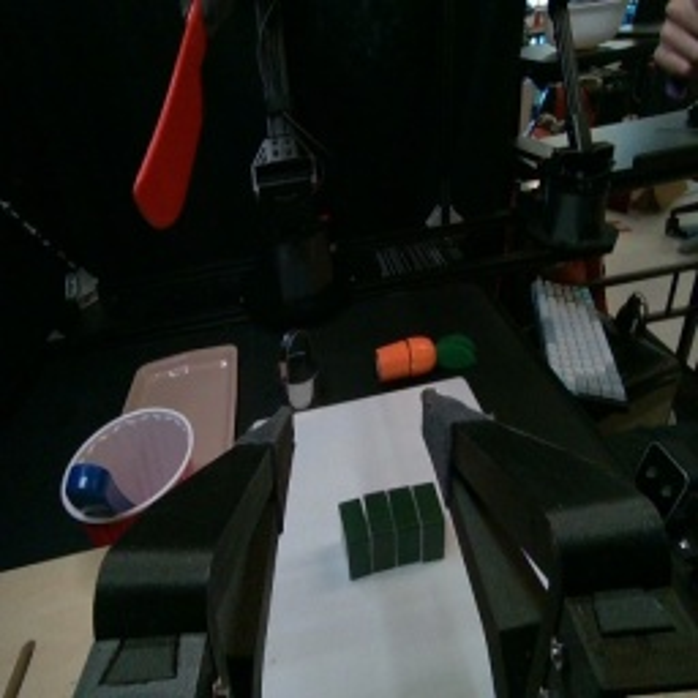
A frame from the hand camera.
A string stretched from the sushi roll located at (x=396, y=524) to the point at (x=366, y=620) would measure 2.6 inches.
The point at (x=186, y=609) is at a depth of 2.5 inches.
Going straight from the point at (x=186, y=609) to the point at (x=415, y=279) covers 28.6 inches.
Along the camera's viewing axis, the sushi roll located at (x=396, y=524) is 14.6 inches out.
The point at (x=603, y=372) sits 29.3 inches from the camera.
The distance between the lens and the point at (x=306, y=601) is 14.8 inches.
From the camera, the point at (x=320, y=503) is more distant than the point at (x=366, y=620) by 3.7 inches.
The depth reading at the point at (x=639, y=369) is 32.6 inches.
